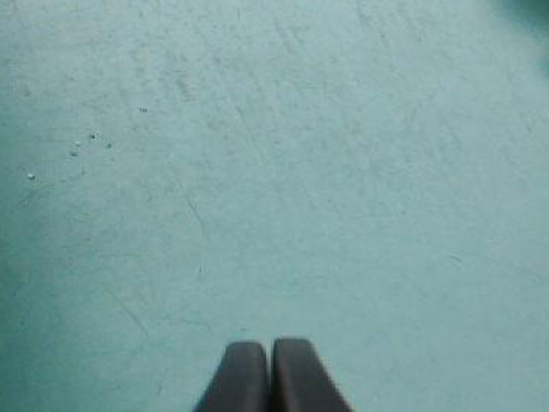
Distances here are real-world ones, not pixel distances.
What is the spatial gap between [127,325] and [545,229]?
191 mm

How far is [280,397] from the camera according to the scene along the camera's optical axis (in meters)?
0.10

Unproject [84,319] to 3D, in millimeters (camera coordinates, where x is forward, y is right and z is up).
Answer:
(296, -75, -45)

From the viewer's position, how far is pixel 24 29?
1.292 feet

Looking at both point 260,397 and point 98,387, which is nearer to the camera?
point 260,397

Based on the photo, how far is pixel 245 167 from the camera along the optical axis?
1.146 feet

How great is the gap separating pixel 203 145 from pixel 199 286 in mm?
79

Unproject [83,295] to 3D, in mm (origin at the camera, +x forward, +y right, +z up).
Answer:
(302, -78, -36)

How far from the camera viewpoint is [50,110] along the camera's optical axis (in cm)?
36.1

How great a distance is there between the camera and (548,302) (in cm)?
31.8

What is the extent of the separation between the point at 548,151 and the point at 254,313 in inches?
6.82

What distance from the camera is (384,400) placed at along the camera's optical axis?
0.28 meters

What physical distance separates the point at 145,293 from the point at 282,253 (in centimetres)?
6.1

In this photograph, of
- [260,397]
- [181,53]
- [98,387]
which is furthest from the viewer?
[181,53]

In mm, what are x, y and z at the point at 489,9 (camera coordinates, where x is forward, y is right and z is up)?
(434, 125, 114)

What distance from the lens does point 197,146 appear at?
0.35m

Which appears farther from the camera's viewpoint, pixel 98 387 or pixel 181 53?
pixel 181 53

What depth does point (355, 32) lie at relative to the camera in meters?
0.41

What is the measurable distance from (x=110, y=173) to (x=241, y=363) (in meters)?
0.25

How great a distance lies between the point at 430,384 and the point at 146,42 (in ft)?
0.75

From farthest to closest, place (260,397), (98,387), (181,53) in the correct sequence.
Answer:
(181,53) > (98,387) > (260,397)

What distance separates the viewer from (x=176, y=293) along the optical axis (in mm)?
306
